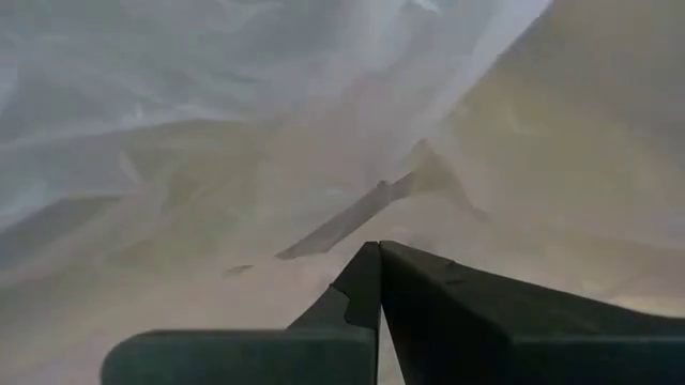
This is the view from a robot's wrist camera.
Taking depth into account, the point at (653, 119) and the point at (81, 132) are 16.1 inches apart.
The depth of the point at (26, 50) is 8.4 inches.
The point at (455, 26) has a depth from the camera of 10.0 inches.
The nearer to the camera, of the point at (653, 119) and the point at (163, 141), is the point at (163, 141).
